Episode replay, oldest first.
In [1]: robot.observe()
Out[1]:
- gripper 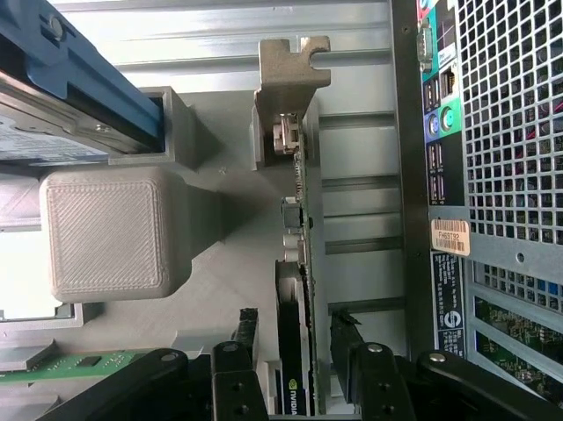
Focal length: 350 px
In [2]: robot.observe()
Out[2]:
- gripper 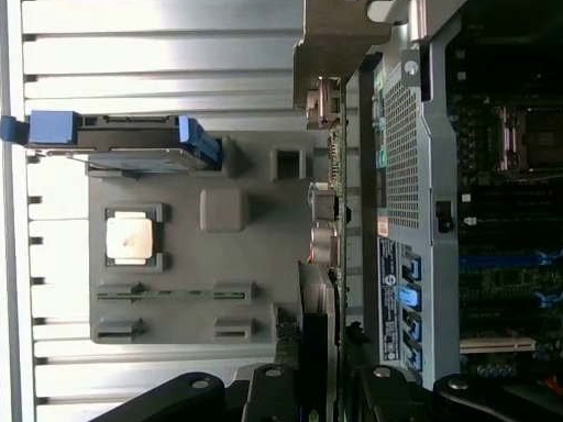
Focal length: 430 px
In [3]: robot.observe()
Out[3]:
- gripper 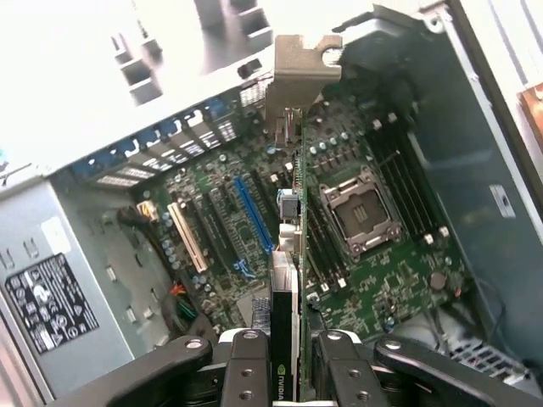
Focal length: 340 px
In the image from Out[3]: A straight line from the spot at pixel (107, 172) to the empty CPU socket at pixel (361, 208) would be 27.5 cm long.
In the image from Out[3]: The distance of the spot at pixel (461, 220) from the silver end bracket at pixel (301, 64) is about 33.5 cm.
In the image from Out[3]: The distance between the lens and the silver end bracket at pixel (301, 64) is 11.2 cm.
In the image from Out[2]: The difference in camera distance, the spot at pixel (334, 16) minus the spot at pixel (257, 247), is -31.3 cm.
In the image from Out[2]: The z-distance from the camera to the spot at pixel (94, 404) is 43.8 cm.
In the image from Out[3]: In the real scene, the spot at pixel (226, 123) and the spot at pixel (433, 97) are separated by 20.0 cm, point to point.
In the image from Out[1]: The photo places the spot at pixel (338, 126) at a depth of 21.9 cm.
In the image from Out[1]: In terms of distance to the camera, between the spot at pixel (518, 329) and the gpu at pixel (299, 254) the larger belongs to the spot at pixel (518, 329).
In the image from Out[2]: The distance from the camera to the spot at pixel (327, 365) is 13.1 cm.
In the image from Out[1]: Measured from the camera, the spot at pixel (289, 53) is 9.2 cm away.
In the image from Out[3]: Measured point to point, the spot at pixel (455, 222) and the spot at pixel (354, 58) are 21.9 cm apart.
